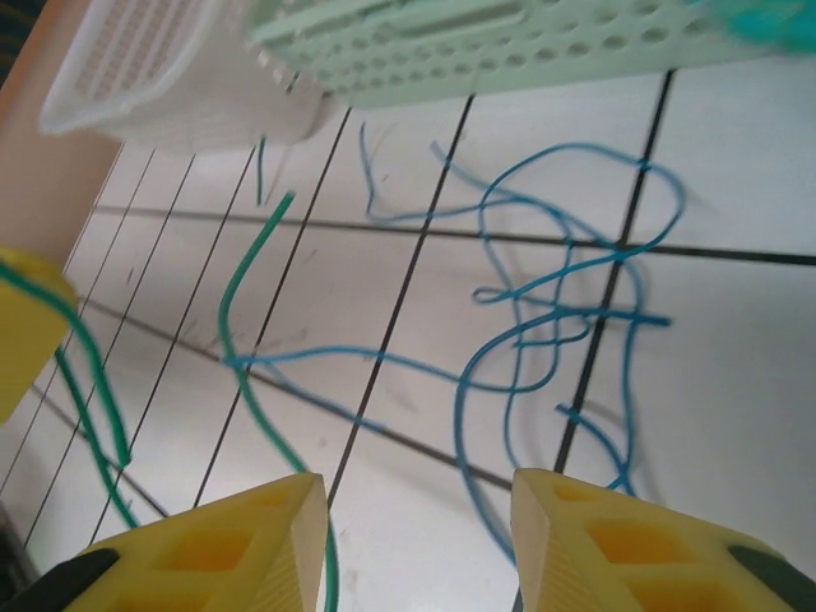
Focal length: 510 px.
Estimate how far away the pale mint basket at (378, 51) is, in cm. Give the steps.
Physical span ≈ 22.8 cm
Opposite edges: (274, 53), (760, 53)
Apparent span = 760 - 274 = 486 px
Depth = focal length · physical span / apparent span = 510 · 22.8 / 486 = 23.9 cm
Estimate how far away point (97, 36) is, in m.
0.426
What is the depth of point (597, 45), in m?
0.200
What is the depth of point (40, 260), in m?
0.140
